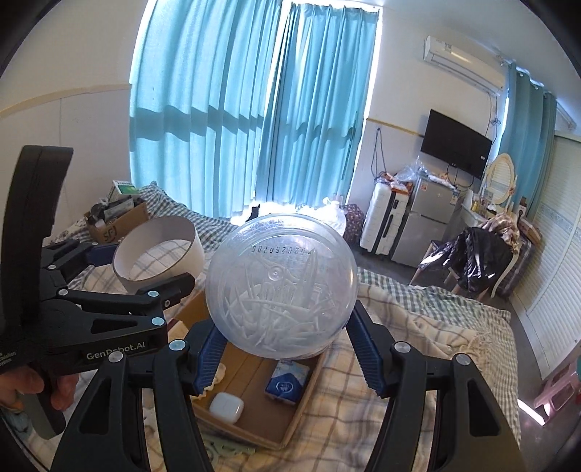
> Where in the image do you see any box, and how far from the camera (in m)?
(x=254, y=428), 0.248 metres
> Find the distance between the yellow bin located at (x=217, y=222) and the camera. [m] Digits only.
not in frame
